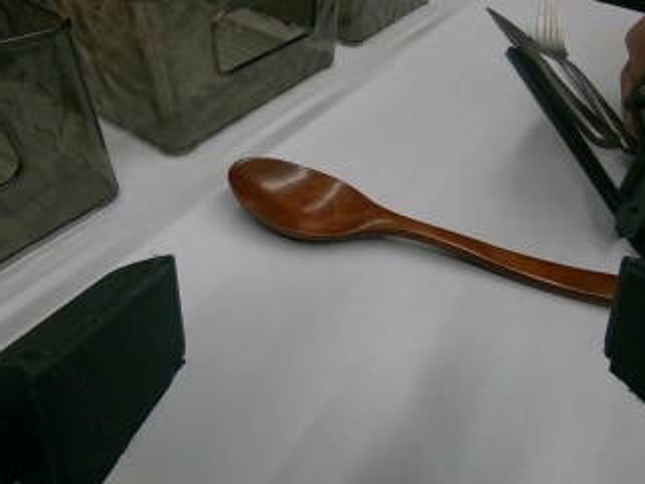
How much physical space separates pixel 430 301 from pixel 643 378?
0.109 metres

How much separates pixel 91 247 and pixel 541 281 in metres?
0.192

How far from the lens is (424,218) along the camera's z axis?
214mm

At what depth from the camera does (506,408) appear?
15.1 cm

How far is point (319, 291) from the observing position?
0.595ft

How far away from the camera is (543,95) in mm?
303

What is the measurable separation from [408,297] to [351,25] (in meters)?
0.234

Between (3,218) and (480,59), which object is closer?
(3,218)

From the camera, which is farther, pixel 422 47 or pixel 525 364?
pixel 422 47

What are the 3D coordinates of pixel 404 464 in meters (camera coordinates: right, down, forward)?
(0.026, 0.071, 0.137)

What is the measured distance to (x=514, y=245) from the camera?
20.5cm

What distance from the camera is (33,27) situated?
0.172m

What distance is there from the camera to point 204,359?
0.159 meters

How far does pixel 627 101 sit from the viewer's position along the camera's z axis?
0.202m

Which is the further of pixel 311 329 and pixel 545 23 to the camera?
pixel 545 23

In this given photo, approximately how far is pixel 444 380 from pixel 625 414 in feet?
0.220

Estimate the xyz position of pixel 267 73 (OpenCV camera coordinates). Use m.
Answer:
(-0.032, -0.098, 0.257)

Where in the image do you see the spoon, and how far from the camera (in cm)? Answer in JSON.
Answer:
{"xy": [331, 206], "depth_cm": 19.7}
